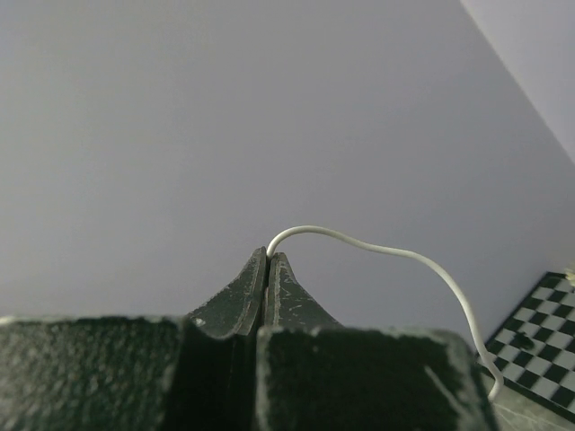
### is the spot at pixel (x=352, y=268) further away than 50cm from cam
Yes.

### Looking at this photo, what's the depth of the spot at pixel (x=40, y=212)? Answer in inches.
24.3in.

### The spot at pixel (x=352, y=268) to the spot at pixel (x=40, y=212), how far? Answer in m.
0.609m.

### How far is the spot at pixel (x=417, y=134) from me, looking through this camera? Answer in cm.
79.0cm.

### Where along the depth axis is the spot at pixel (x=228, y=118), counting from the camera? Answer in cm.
69.2cm.

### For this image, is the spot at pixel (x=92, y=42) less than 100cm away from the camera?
Yes.

